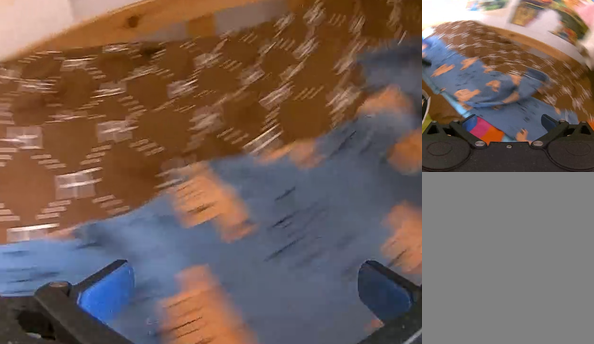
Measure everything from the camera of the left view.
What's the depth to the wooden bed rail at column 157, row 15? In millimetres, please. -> 530 millimetres.
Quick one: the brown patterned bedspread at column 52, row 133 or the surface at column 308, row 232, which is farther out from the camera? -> The brown patterned bedspread at column 52, row 133.
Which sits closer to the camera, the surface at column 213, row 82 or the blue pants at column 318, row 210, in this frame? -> The blue pants at column 318, row 210.
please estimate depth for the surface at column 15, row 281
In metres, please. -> 0.210 metres.
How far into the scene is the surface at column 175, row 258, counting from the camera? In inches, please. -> 10.9 inches.
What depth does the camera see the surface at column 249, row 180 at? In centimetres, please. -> 32.1 centimetres.
